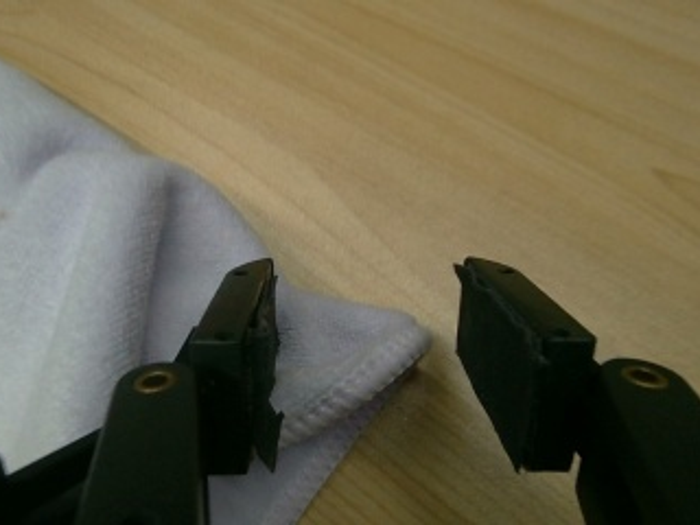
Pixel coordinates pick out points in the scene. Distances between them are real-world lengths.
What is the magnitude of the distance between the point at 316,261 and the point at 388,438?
0.050 meters

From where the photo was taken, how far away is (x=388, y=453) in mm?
113

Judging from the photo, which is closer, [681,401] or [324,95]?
[681,401]

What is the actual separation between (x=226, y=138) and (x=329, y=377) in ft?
0.293

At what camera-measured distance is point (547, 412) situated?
7.1 centimetres

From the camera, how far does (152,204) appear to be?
11.0 cm

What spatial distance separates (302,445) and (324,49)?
130 mm

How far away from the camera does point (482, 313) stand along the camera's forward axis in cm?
8.8

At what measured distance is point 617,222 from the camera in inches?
5.41

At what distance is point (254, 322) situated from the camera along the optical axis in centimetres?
7.7

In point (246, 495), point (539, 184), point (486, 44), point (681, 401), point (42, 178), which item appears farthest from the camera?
point (486, 44)

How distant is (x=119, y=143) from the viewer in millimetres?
130

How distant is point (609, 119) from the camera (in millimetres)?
151

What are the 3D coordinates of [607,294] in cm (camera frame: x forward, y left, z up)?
(12.9, -6.8, -0.8)

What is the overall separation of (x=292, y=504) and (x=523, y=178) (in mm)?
108

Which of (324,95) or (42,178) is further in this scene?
(324,95)

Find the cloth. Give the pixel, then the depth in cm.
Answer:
(357, 346), 10.0 cm

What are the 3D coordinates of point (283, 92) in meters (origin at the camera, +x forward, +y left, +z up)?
(0.155, 0.022, 0.056)
